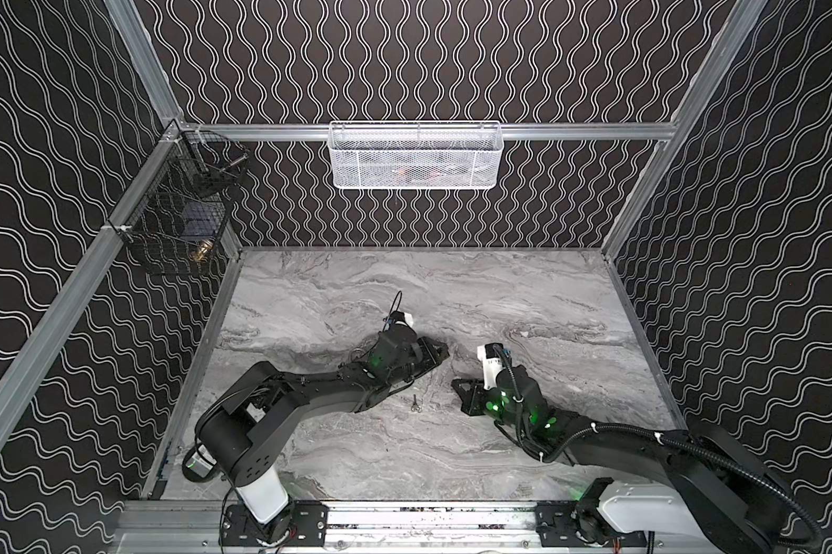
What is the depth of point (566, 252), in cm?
124.1
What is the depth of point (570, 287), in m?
1.158
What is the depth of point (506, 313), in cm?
108.6
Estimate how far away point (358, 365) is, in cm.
72.7
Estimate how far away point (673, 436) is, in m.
0.495
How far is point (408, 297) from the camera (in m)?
1.116
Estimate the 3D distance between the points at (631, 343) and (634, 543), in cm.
46.7
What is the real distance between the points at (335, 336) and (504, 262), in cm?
55.6
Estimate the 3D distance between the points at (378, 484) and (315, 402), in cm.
38.4
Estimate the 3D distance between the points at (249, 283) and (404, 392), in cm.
57.0
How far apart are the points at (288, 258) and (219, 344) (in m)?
0.331
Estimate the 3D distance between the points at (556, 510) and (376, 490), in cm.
35.8
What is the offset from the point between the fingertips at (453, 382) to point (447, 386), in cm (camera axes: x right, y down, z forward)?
-0.4, 3.0, 7.8
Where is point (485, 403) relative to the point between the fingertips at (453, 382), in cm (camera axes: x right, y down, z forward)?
4.8, 1.6, -10.7
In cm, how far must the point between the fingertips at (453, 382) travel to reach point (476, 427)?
12.2
